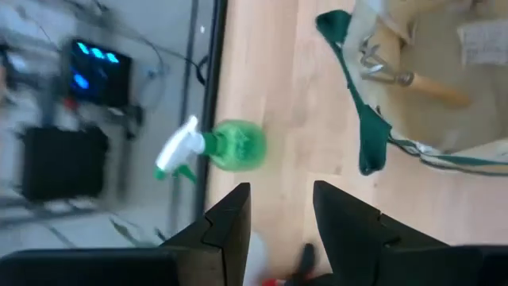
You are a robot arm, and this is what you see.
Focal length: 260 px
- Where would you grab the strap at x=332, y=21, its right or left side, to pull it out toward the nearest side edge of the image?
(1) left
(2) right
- (2) right
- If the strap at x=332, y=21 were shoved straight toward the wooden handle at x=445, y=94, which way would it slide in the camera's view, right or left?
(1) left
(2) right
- (2) right
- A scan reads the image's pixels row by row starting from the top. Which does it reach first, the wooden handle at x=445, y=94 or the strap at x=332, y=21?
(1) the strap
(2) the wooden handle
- (1) the strap
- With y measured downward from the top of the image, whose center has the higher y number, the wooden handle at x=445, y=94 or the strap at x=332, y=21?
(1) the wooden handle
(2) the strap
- (1) the wooden handle
